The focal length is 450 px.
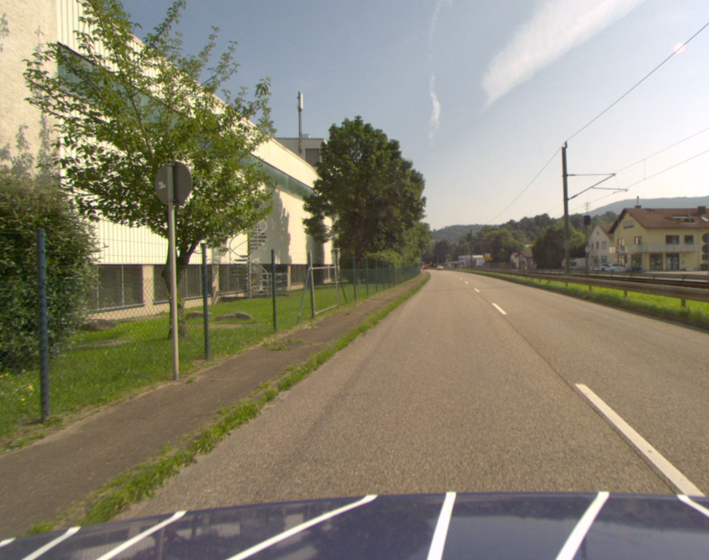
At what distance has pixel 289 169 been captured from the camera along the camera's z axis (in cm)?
3385

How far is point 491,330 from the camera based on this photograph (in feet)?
35.5

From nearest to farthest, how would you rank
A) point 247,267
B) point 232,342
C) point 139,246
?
point 232,342 → point 139,246 → point 247,267

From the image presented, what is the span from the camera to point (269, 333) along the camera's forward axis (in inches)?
433

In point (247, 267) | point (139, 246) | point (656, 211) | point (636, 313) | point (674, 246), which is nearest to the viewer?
point (636, 313)

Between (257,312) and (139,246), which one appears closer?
(257,312)

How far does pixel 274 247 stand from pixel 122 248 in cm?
1373

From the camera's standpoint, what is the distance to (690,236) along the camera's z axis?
194 feet

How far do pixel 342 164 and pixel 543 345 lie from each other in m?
22.0

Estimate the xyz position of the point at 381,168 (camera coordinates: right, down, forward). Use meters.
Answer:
(2.04, -7.12, 29.02)

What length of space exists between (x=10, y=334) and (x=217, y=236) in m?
3.41

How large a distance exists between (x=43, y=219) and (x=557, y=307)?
46.3ft

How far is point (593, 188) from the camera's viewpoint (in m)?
28.2

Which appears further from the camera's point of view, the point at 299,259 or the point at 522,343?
the point at 299,259

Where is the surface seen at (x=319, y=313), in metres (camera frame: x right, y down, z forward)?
(-0.90, 1.06, 14.82)

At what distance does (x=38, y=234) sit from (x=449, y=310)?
37.6 feet

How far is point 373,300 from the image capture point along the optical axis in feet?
67.1

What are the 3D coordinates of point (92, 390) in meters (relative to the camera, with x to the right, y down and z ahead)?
(-3.08, 1.35, 6.45)

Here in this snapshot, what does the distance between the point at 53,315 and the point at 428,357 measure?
5.54 m

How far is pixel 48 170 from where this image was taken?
851 centimetres

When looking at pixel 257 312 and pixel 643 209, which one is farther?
pixel 643 209

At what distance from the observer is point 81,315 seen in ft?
26.0

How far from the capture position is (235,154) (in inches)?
344
